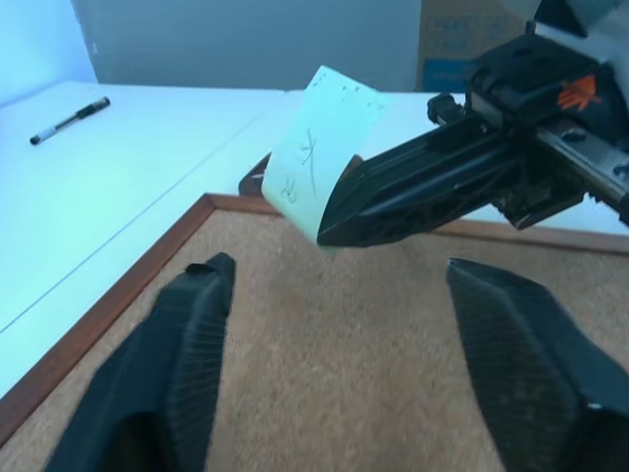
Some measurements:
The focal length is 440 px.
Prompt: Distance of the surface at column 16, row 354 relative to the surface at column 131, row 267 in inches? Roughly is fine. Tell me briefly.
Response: Approximately 3 inches.

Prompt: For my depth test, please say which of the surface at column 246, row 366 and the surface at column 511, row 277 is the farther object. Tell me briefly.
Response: I'd go with the surface at column 246, row 366.

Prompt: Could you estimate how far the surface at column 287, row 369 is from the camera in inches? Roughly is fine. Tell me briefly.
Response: Roughly 8 inches from the viewpoint.

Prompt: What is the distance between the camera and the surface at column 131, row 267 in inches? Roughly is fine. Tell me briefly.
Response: Maybe 10 inches.

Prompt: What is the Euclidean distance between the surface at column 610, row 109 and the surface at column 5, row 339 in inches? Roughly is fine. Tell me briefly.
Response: Close to 11 inches.

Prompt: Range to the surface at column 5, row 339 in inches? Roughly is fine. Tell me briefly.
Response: 9 inches, roughly.

